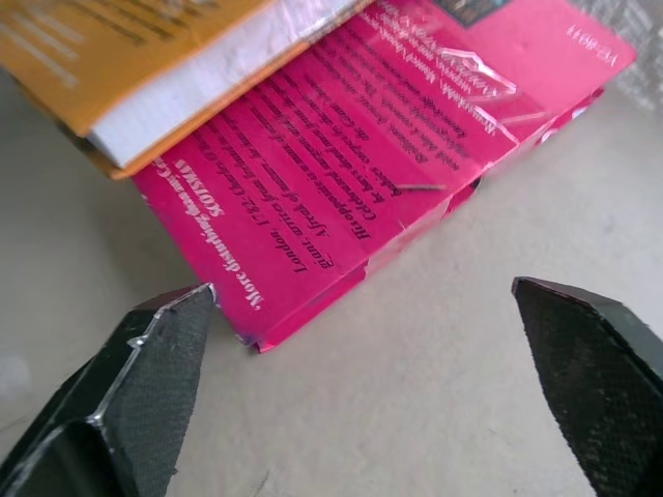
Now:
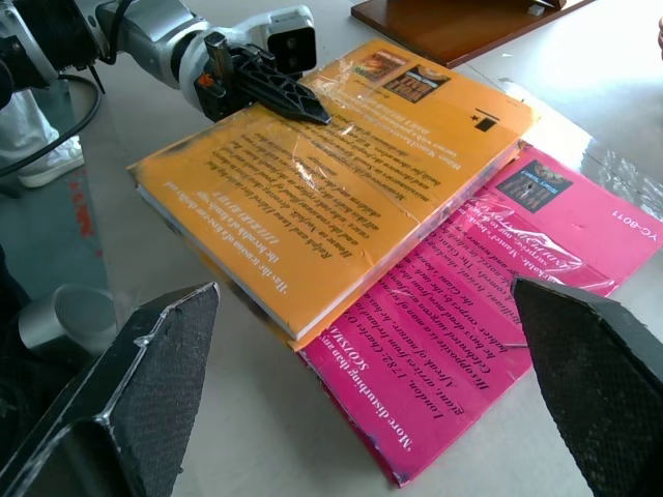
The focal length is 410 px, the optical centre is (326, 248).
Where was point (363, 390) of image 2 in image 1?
[211, 240]
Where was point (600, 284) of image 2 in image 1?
[531, 116]
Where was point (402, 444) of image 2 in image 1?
[250, 302]
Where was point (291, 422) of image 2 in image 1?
[137, 282]
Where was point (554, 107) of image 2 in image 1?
out of view
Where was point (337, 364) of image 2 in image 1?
[183, 209]
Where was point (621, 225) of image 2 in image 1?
[574, 45]
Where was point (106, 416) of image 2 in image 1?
on the gripper
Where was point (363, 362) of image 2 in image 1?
[216, 207]
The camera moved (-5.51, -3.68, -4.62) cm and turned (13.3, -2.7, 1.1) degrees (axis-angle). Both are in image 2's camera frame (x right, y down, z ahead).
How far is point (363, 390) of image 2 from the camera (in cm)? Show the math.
Same point in image 1: (211, 240)
Lens distortion: small
Corrected for the turn = (211, 240) rotated by (-13.3, 2.7, -1.1) degrees = (230, 338)
Disparity in x = 230 - 363 = -133 px
Pixels from centre = 230 - 326 = -96 px
Depth = (focal length * move right - pixels from centre * move ahead) / disparity = (410 * (-5.51) - (-96) * (-4.62)) / (-133) = (-2259.1 - 443.52) / (-133) = -2702.62 / (-133) = 20.3 cm
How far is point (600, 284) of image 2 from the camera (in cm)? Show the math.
Same point in image 1: (531, 116)
Lens distortion: small
Corrected for the turn = (531, 116) rotated by (-13.3, 2.7, -1.1) degrees = (544, 210)
Disparity in y = 210 - 284 = -74 px
Pixels from centre = 210 - 248 = -38 px
Depth = (focal length * move down - pixels from centre * move ahead) / disparity = (410 * (-3.68) - (-38) * (-4.62)) / (-74) = (-1508.8 - 175.56) / (-74) = -1684.36 / (-74) = 22.8 cm
